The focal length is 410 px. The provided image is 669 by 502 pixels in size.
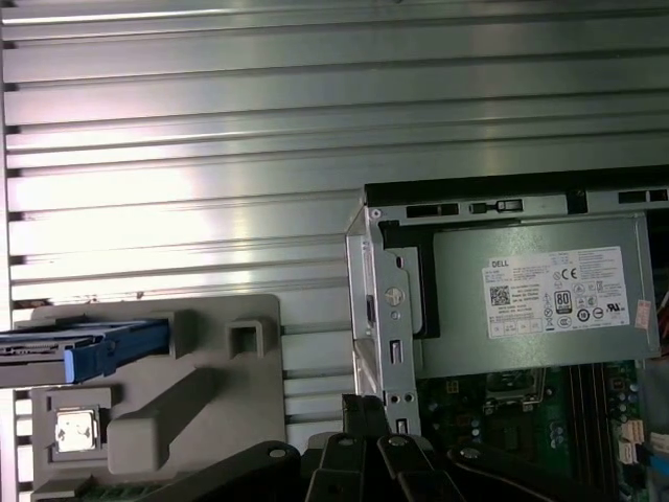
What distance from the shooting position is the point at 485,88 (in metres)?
0.388

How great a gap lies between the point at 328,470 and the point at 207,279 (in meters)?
0.301

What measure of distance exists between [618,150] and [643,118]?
0.132 feet

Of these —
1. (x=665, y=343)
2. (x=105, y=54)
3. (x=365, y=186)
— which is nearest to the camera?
(x=365, y=186)

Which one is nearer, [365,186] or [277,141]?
[365,186]

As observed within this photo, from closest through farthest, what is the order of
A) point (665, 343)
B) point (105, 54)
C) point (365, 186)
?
point (365, 186), point (665, 343), point (105, 54)

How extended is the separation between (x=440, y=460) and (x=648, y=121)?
17.06 inches

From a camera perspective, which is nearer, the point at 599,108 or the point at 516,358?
the point at 516,358

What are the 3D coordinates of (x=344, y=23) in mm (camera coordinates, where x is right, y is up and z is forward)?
(9, 220, 387)

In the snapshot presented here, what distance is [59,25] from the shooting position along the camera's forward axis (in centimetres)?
38.0

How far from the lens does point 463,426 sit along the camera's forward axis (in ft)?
1.148

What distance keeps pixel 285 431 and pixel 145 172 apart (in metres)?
0.266

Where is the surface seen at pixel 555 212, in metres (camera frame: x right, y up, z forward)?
(0.114, 0.023, 0.212)

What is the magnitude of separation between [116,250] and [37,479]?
0.207m

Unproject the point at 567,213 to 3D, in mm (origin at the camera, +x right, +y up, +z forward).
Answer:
(121, 22, 213)

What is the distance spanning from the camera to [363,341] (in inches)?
13.50

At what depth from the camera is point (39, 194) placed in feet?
1.220

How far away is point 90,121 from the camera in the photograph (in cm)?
37.6

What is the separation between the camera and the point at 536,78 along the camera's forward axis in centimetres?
39.0

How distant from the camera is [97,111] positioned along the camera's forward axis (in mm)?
377

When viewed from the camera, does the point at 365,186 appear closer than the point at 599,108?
Yes

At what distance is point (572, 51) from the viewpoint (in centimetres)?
39.3

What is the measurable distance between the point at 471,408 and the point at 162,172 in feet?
1.131
